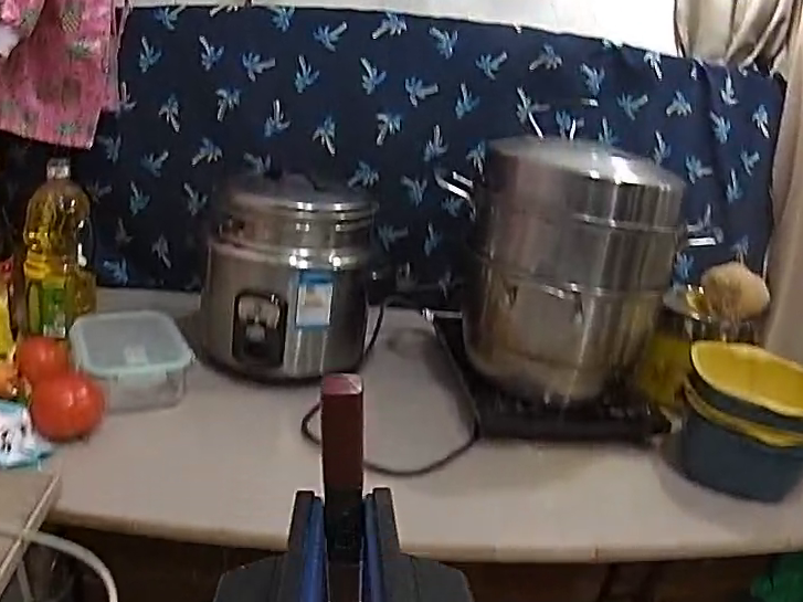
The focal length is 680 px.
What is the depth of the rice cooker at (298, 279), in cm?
91.2
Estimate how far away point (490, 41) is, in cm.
100.8
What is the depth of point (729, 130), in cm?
100.6
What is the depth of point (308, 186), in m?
0.919
